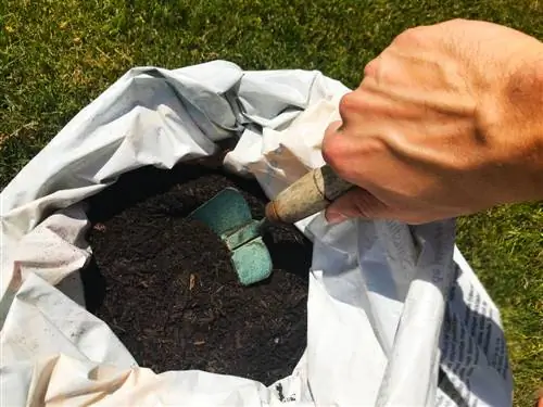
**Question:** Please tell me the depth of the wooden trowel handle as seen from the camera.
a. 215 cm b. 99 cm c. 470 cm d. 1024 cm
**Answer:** b

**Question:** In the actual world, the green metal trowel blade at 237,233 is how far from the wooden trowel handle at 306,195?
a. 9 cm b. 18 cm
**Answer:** b

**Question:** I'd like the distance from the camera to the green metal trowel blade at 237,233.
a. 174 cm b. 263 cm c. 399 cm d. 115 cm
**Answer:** d

